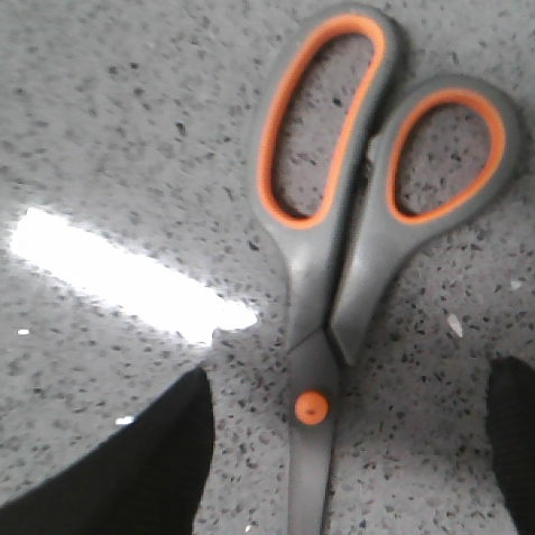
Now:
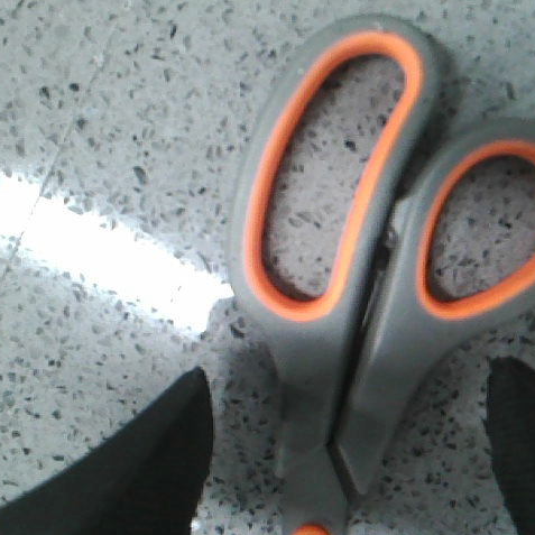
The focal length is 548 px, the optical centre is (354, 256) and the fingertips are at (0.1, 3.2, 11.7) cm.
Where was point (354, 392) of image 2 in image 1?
[342, 286]
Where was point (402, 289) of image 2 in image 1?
[376, 204]
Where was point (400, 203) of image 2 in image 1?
[373, 139]
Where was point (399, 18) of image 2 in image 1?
[369, 6]
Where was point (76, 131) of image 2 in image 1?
[135, 98]
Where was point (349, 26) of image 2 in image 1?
[332, 12]
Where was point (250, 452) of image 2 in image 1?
[264, 340]
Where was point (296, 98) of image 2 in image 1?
[295, 64]
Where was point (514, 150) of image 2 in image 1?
[459, 98]
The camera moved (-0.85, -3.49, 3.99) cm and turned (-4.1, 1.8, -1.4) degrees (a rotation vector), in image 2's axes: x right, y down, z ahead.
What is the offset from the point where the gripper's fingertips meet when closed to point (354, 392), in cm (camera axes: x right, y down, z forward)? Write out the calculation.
Match in image 1: (342, 286)
Lens distortion: small
Corrected for the turn = (342, 286) rotated by (4.1, -1.8, 1.4) degrees = (325, 246)
Shift in y = 246 - 392 = -146 px
Pixels from centre = 246 - 256 = -10 px
Depth = (focal length * move down - pixels from centre * move ahead) / shift = (548 * (-3.49) - (-10) * 3.99) / (-146) = (-1912.52 - (-39.9)) / (-146) = -1872.62 / (-146) = 12.8 cm
Right of the camera = (x - centre x) * depth / focal length = (354 - 354) * 12.8 / 548 = 0.0 cm
Down from the camera = (y - centre y) * depth / focal length = (392 - 256) * 12.8 / 548 = 3.2 cm
From the fingertips = (right, down, depth) - fingertips = (0.0, 3.2, 12.8) - (0.1, 3.2, 11.7) = (-0.1, 0.0, 1.1) cm
Between the fingers? maybe
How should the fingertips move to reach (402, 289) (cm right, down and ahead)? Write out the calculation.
Match in image 1: (376, 204)
Lens distortion: small
Corrected for the turn = (376, 204) rotated by (4.1, -1.8, 1.4) degrees = (361, 165)
Shift in y = 165 - 289 = -124 px
Pixels from centre = 165 - 256 = -91 px
Depth = (focal length * move down - pixels from centre * move ahead) / shift = (548 * (-3.49) - (-91) * 3.99) / (-124) = (-1912.52 - (-363.09)) / (-124) = -1549.43 / (-124) = 12.5 cm
Right of the camera = (x - centre x) * depth / focal length = (402 - 354) * 12.5 / 548 = 1.1 cm
Down from the camera = (y - centre y) * depth / focal length = (289 - 256) * 12.5 / 548 = 0.8 cm
From the fingertips = (right, down, depth) - fingertips = (1.1, 0.8, 12.5) - (0.1, 3.2, 11.7) = (1.0, -2.4, 0.8) cm
Between the fingers? no
